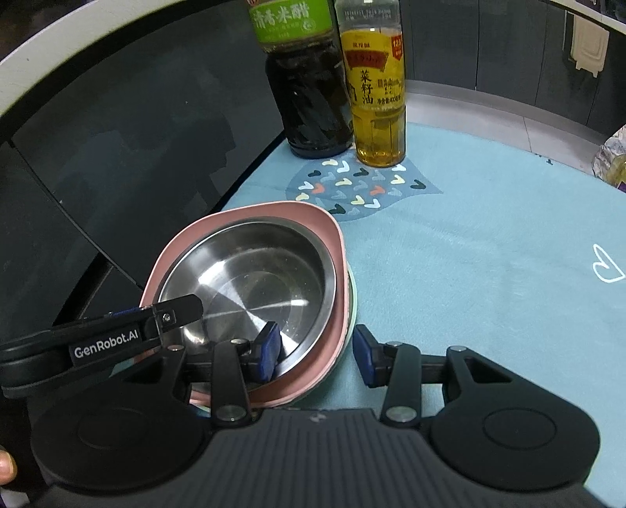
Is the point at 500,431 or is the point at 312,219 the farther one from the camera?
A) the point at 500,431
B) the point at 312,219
B) the point at 312,219
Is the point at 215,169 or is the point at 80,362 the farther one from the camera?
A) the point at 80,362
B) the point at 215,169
B) the point at 215,169
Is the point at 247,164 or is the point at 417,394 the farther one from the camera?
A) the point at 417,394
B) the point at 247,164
B) the point at 247,164
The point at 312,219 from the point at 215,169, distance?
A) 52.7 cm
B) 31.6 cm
B) 31.6 cm
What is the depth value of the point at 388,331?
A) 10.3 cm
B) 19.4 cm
B) 19.4 cm
